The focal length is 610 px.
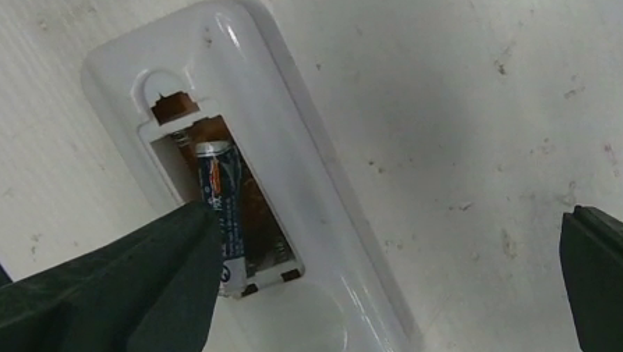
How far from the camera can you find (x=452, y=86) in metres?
0.167

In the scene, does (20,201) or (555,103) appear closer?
(555,103)

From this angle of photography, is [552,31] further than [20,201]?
No

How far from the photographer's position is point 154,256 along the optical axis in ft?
0.380

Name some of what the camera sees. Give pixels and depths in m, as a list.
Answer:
- remote control (325, 208): 0.170 m

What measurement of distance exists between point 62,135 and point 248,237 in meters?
0.066

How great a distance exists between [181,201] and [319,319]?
51 mm

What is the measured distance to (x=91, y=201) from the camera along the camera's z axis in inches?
7.94

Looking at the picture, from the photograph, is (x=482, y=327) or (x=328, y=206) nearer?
(x=328, y=206)

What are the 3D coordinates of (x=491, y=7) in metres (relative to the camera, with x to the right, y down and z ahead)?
(0.049, -0.046, 0.157)

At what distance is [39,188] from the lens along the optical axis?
203mm

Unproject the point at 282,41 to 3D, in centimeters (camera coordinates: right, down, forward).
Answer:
(-0.8, -3.8, 17.1)

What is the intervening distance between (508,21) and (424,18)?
0.023 meters

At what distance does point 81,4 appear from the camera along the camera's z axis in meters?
0.177

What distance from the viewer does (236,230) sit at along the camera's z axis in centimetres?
17.0

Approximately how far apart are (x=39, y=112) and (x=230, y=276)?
3.07 inches

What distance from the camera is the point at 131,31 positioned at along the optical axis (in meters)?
0.162

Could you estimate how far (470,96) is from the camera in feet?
0.549
